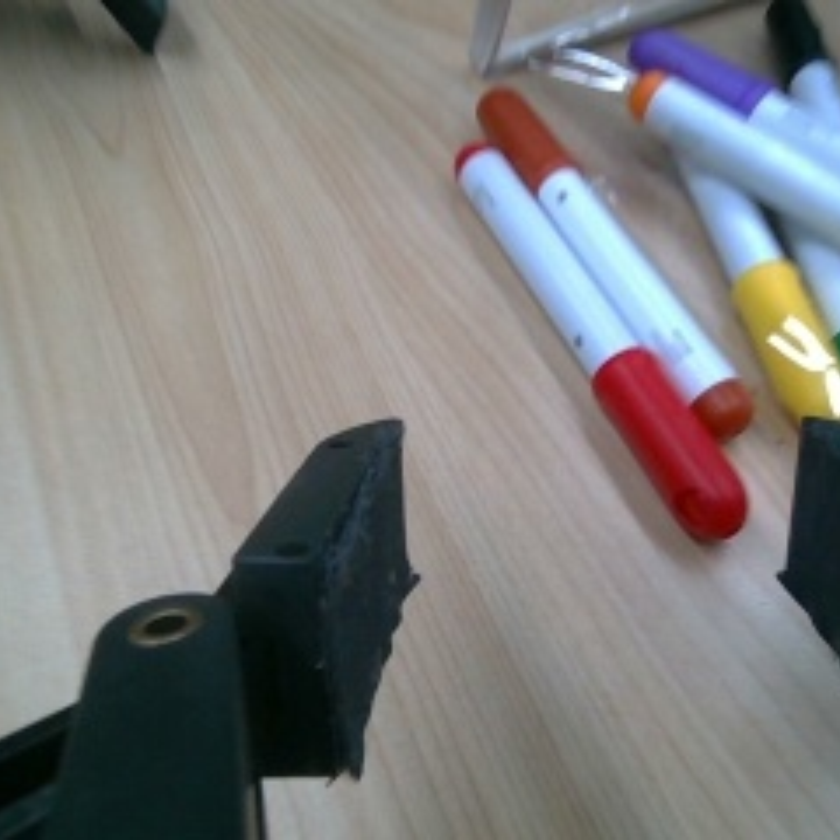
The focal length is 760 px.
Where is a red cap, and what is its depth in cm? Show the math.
Position in the image: (673, 446)
Edges: (613, 358), (733, 534)
Apparent size = √((733 − 613)² + (534 − 358)²) = 213 px
True size ≈ 4.8 cm
Distance = focal length × true size / apparent size = 760 × 4.8 / 213 = 17.1 cm
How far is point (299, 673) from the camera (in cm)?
7.1
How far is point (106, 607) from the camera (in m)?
0.156
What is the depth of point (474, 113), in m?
0.251
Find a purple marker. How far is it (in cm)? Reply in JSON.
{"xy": [663, 50], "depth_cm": 22.1}
